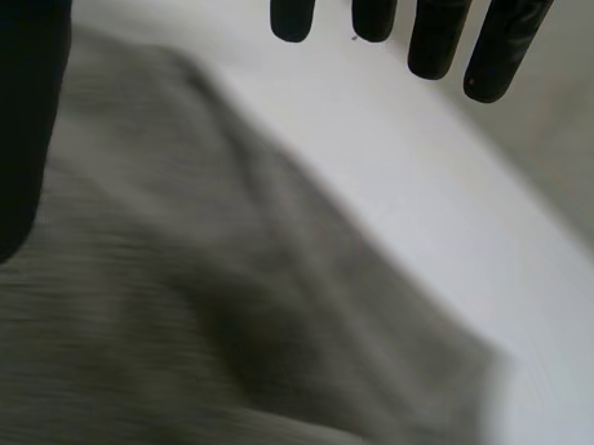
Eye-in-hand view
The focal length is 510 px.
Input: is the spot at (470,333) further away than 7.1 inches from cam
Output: yes
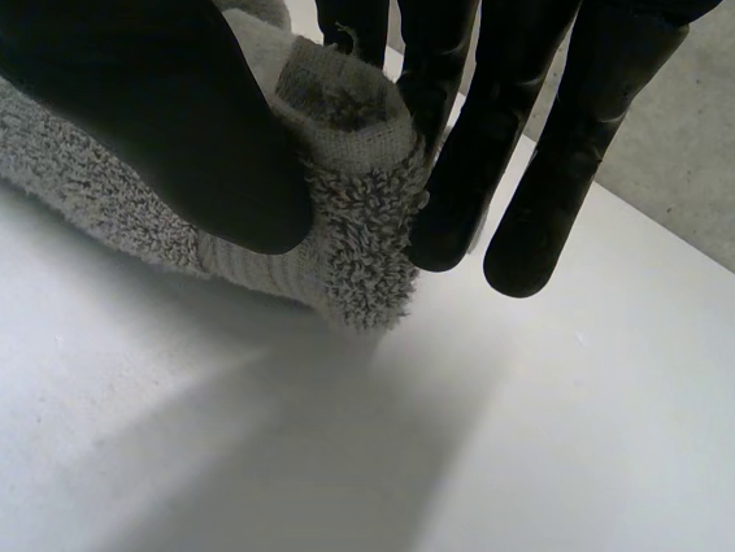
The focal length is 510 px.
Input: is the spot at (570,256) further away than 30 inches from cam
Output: no
